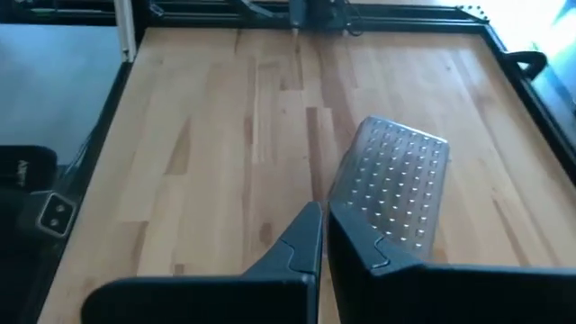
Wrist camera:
camera range to the box near (395, 188): 366 mm
pixel (11, 126) distance from lens: 502 mm
pixel (383, 37) depth value: 629 mm
